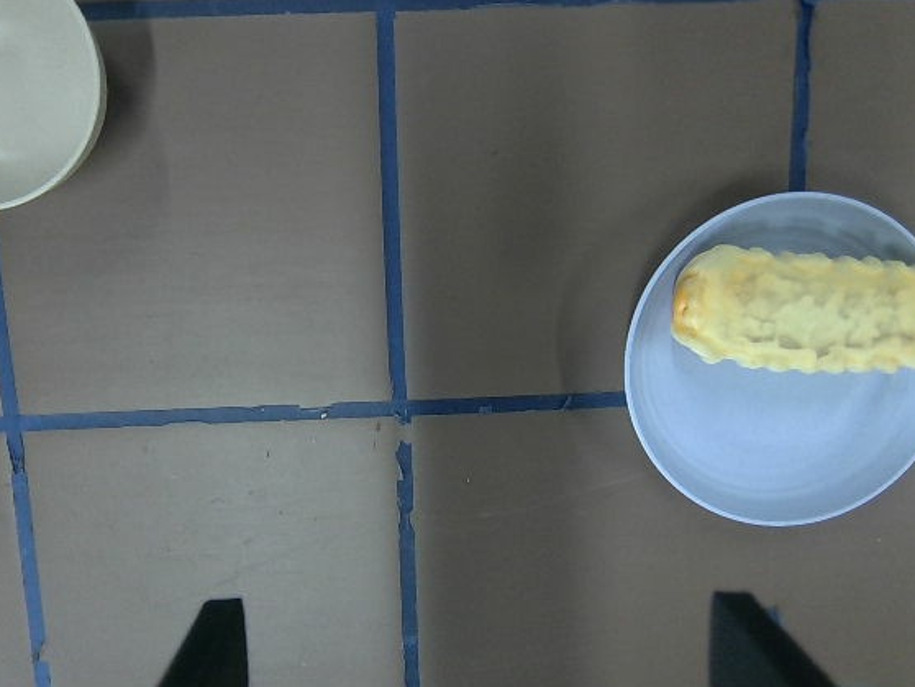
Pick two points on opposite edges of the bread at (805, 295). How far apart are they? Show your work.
Physical size ≈ 6.5 cm
Edge pixels: (798, 370), (809, 254)
Size in the image = √((809 - 798)² + (370 - 254)²) = 117 px
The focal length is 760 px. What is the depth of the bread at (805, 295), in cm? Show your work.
Distance from the camera = focal length · physical size / size in the image = 760 · 6.5 / 117 = 42.2 cm
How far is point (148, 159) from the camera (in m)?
0.446
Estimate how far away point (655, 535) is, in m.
0.489
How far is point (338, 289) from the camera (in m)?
0.460
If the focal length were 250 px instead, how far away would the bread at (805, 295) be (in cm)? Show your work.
Distance from the camera = focal length · physical size / size in the image = 250 · 6.5 / 117 = 13.9 cm
